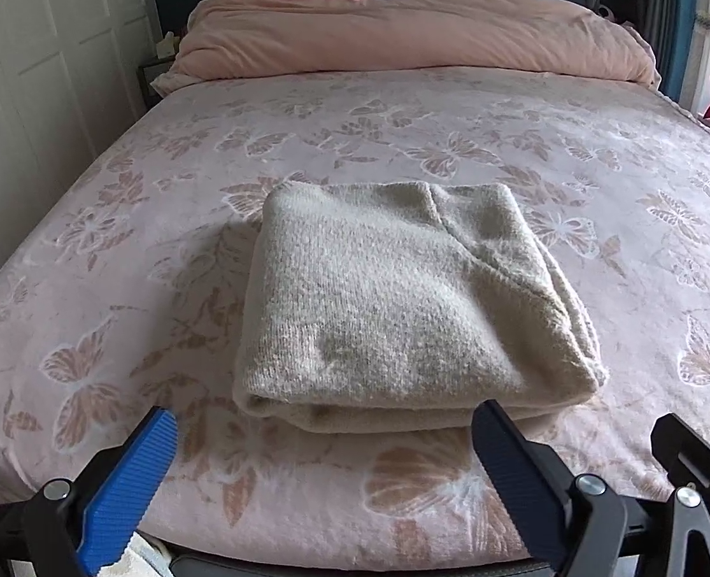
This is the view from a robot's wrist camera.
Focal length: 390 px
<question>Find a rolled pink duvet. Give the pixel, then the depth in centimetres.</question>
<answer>[413, 34], 93.4cm</answer>
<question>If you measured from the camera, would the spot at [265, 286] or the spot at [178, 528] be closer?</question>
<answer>the spot at [178, 528]</answer>
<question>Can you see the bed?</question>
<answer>yep</answer>
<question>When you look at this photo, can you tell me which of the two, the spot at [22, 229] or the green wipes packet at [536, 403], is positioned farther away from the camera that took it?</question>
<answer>not in the image</answer>
